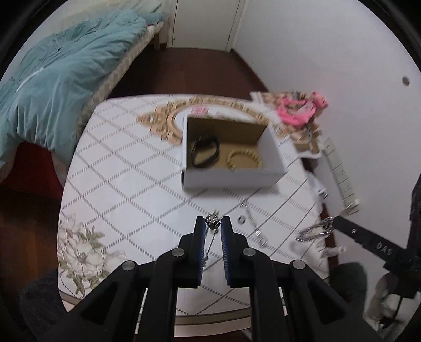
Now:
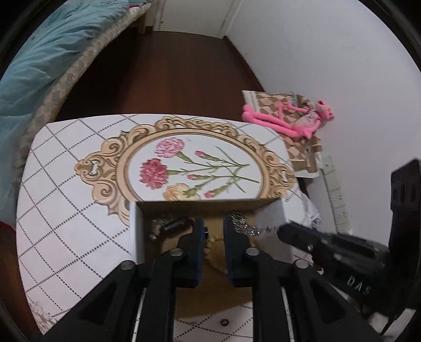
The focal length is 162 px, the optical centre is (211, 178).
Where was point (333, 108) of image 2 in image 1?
[325, 97]
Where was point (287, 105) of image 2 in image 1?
[288, 99]
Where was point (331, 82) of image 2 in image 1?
[322, 76]
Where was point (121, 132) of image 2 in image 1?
[168, 102]
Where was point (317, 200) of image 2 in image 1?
[323, 177]
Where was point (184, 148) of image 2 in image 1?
[209, 111]
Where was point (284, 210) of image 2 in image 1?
[272, 130]
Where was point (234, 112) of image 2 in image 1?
hidden
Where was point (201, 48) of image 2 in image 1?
[212, 60]
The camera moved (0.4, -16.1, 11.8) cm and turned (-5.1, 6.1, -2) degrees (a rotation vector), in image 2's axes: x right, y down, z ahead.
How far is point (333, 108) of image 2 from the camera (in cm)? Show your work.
In image 1: (325, 97)
Lens distortion: too large to triangulate
Depth by eye ≈ 57.5 cm
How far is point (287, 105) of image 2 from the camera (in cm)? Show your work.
In image 1: (288, 99)
Lens distortion: too large to triangulate
Depth by eye ≈ 72.8 cm
